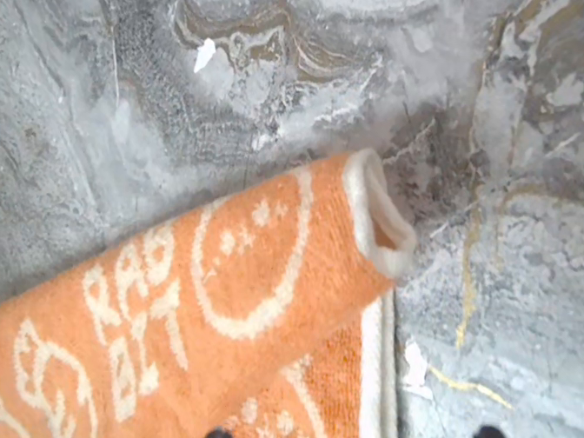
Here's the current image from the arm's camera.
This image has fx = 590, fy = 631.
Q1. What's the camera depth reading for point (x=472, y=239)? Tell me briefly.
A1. Approximately 14.8 cm.

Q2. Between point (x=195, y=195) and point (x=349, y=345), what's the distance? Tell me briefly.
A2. They're about 7.8 cm apart.

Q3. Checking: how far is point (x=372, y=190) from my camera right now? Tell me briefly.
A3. I'd say 13.7 cm.

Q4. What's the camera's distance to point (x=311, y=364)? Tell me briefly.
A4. I'd estimate 17.5 cm.

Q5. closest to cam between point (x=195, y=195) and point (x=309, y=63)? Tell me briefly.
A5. Point (x=309, y=63), it seems.

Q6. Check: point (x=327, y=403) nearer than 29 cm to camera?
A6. yes

